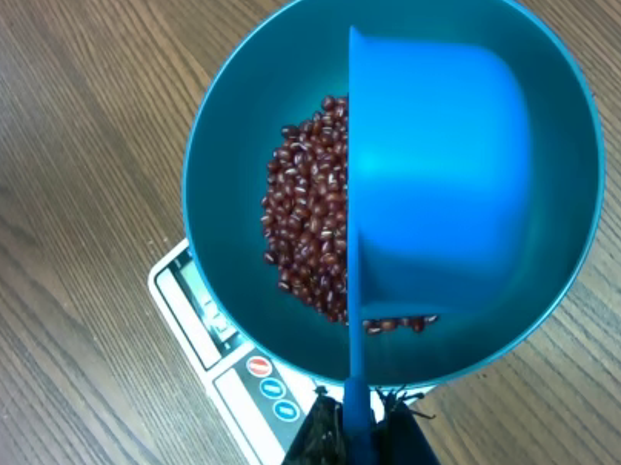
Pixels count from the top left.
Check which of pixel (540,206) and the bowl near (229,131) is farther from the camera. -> The bowl near (229,131).
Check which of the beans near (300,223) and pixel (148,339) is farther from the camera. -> Pixel (148,339).
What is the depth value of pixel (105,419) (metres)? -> 0.335 metres.
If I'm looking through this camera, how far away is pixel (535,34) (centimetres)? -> 18.1 centimetres.
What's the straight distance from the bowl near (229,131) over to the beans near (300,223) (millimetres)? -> 53 millimetres.
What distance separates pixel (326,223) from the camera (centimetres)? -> 23.5 centimetres.
